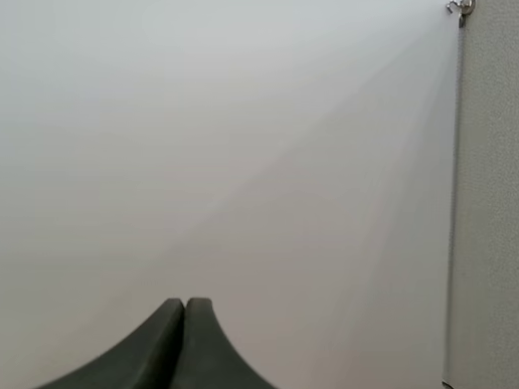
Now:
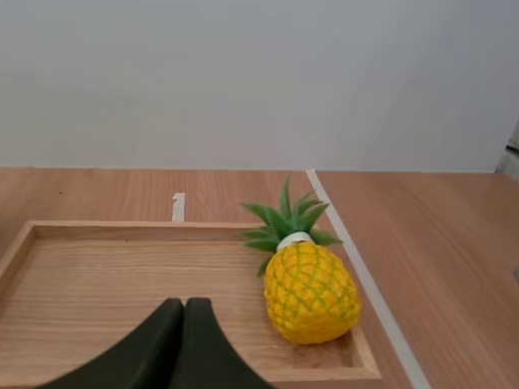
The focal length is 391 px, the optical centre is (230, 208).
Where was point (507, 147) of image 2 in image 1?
[443, 383]
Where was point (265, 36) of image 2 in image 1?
[242, 345]
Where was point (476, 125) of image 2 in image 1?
[412, 376]
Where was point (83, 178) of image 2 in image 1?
out of view
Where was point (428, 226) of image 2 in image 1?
out of view
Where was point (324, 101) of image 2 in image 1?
[293, 378]
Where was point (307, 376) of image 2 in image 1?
out of view
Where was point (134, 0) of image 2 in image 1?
hidden
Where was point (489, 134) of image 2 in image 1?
[425, 381]
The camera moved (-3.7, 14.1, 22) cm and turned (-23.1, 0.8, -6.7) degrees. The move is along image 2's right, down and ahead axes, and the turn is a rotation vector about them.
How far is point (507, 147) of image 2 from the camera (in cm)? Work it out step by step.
In image 1: (443, 383)
Lens distortion: small
With the camera's turn undone = (443, 383) rotated by (23.1, -0.8, 6.7) degrees = (405, 235)
Disparity in x = 405 - 507 = -102 px
Pixels from centre = 405 - 230 = 175 px
Depth = (focal length * move right - pixels from centre * move ahead) / disparity = (391 * (-3.7) - 175 * 22) / (-102) = (-1446.7 - 3850) / (-102) = -5296.7 / (-102) = 51.9 cm
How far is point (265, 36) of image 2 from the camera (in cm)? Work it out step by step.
In image 1: (242, 345)
Lens distortion: small
With the camera's turn undone = (242, 345) rotated by (23.1, -0.8, 6.7) degrees = (230, 183)
Disparity in y = 183 - 36 = 147 px
Pixels from centre = 183 - 208 = -25 px
Depth = (focal length * move down - pixels from centre * move ahead) / disparity = (391 * 14.1 - (-25) * 22) / 147 = (5513.1 - (-550)) / 147 = 6063.1 / 147 = 41.2 cm
